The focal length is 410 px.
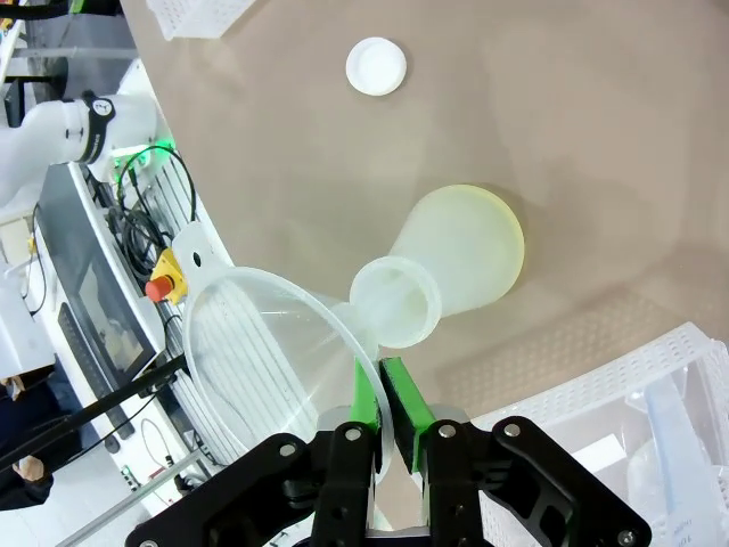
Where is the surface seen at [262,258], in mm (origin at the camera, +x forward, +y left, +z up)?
(452, 117, 25)

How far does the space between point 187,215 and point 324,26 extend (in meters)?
0.464

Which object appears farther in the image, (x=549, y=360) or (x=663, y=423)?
(x=549, y=360)

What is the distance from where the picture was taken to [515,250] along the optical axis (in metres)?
0.319

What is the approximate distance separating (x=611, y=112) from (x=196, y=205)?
639mm

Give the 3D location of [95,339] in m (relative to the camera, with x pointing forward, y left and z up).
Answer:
(0.890, 0.692, -0.148)

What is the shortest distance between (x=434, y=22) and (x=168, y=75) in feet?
1.163

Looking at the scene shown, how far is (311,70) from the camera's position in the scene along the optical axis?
0.366 metres

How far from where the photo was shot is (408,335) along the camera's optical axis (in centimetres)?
20.6

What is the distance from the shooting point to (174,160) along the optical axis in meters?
0.672

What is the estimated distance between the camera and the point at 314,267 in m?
0.424

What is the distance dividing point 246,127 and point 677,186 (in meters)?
0.418

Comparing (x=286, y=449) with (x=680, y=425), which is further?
(x=680, y=425)

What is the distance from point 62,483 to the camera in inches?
59.59

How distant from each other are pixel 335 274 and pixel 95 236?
26.15 inches

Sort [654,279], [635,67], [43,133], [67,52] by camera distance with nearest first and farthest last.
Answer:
[635,67]
[654,279]
[43,133]
[67,52]

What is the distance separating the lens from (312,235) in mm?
416

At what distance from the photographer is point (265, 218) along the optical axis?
436mm

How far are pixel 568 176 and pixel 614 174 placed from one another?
38 millimetres

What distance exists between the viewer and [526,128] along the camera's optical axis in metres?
0.299

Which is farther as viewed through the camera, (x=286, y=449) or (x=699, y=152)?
(x=699, y=152)

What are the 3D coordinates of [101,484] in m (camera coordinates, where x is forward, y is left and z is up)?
(1.699, 1.414, -1.087)

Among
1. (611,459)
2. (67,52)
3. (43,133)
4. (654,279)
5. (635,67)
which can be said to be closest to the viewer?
(635,67)
